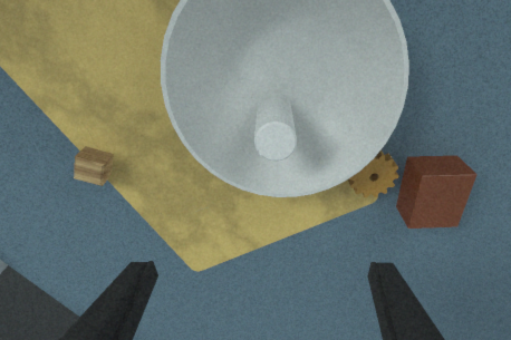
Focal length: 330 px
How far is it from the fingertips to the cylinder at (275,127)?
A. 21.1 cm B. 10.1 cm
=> B. 10.1 cm
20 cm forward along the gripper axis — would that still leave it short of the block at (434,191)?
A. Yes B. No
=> B. No
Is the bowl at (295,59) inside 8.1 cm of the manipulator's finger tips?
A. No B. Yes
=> A. No
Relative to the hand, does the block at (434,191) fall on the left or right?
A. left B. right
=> B. right
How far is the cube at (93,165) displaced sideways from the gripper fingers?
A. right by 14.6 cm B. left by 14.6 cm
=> B. left by 14.6 cm
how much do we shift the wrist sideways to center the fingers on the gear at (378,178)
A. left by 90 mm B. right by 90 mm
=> B. right by 90 mm
